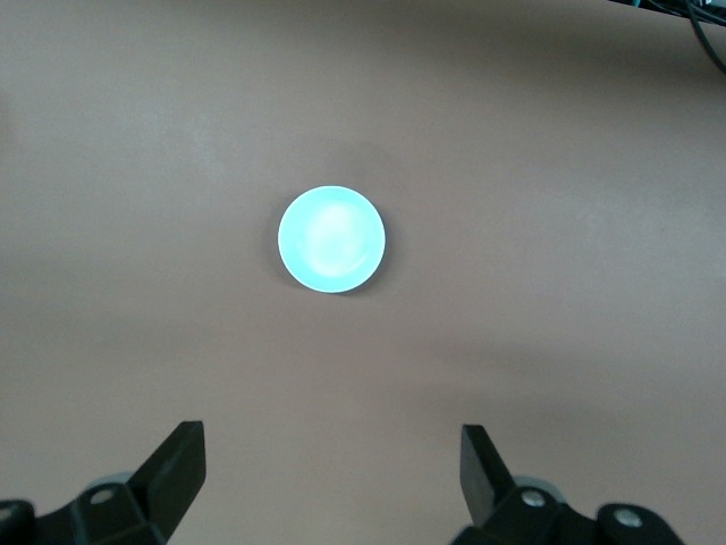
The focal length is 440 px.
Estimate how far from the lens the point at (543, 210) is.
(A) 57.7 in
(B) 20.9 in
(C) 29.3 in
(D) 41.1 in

(B)

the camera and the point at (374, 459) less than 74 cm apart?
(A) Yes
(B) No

(A)

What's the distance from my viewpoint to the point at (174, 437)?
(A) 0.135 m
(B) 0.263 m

(A)

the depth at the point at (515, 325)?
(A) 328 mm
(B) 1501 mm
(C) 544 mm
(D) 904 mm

(C)

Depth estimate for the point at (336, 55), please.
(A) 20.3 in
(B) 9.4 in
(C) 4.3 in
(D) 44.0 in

(A)

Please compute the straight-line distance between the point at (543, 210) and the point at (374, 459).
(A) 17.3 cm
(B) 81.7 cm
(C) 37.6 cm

(C)

